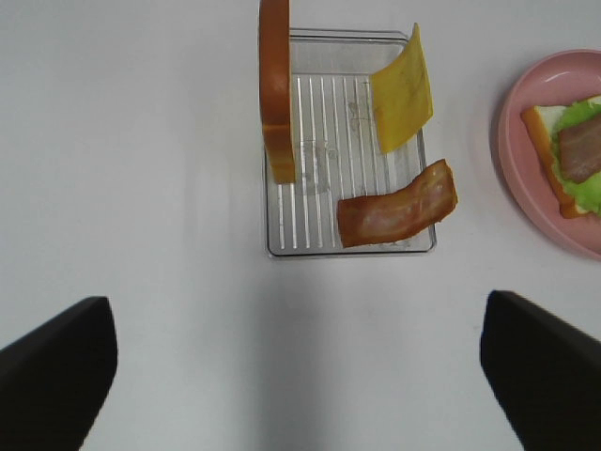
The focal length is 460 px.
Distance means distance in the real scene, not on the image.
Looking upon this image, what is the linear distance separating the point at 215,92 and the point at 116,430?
28.5cm

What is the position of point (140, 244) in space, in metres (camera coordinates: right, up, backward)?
(-0.129, -0.033, -0.378)

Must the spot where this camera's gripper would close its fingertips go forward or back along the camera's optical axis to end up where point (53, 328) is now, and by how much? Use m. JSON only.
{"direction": "back", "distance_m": 0.023}

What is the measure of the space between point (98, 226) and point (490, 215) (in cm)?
34.2

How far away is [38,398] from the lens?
87mm

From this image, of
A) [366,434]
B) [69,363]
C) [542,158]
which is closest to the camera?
[69,363]

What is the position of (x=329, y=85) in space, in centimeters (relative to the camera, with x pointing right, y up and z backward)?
(2.9, 11.3, -44.1)

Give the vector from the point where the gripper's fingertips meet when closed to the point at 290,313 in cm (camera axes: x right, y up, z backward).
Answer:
(-0.7, -5.7, -25.9)

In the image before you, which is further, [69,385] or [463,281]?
[463,281]

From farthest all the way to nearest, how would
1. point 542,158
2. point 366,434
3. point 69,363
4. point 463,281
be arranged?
point 542,158 > point 463,281 > point 366,434 > point 69,363

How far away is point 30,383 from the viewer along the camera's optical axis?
0.085 meters

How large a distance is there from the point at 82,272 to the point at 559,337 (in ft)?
1.160

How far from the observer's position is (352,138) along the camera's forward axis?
1.408 feet

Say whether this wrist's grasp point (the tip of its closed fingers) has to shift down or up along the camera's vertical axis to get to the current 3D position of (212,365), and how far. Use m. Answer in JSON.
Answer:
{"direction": "down", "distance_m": 0.093}

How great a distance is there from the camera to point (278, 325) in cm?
37.6

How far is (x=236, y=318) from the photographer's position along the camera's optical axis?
0.373m

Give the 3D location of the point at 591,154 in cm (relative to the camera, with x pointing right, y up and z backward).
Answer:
(26.1, 4.5, -41.8)

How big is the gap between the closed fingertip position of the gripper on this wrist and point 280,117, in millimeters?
205

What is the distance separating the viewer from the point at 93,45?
1.376 ft

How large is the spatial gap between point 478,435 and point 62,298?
345 mm

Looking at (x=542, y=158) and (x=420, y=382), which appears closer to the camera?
(x=420, y=382)

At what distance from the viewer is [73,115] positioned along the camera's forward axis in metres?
0.400

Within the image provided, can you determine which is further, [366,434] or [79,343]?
[366,434]

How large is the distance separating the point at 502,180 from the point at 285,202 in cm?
20.7

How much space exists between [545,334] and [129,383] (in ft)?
1.078

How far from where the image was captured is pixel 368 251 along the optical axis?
0.403 meters

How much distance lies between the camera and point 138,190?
39.0 cm
